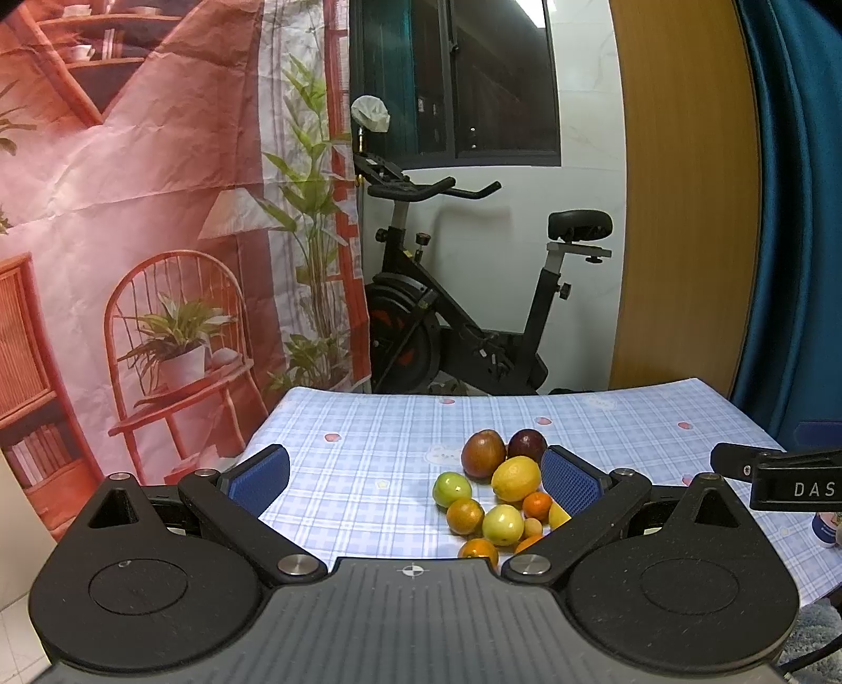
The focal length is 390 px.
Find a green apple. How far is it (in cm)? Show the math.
Position in the image: (451, 488)
Edges: (432, 497), (467, 480)
Size in the image = √((467 − 432)² + (497 − 480)²) = 39 px
Real size ≈ 4.5 cm
Distance from the camera = focal length × real size / size in the image = 390 × 4.5 / 39 = 45.0 cm
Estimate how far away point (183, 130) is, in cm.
68.3
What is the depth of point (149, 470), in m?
0.781
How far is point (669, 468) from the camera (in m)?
0.469
